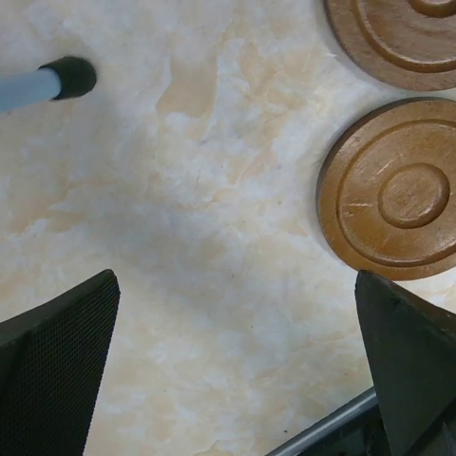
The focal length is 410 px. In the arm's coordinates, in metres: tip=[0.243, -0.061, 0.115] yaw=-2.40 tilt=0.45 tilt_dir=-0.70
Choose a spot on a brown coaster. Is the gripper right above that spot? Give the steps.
Brown coaster: at (415, 189)
Going straight down, the gripper lands at: (246, 189)
Error right in the image ≈ 0.097 m
Error up in the image ≈ 0.004 m
Image right, in the arm's axes = (cos(yaw), sin(yaw)) = (cos(-2.40), sin(-2.40)) = (-0.737, -0.675)
Image up, in the arm's axes = (-sin(yaw), cos(yaw)) = (0.675, -0.737)
Move = error right × image right + error up × image up = 0.097 × (-0.737, -0.675) + 0.004 × (0.675, -0.737) = (-0.069, -0.068) m
Goal = tip + move = (0.243, -0.061) + (-0.069, -0.068) = (0.174, -0.129) m
Distance to move = √((-0.069)² + (-0.068)²) = 0.097 m
Lined up (within 0.02 m)? 0.097 ≥ 0.02, so no
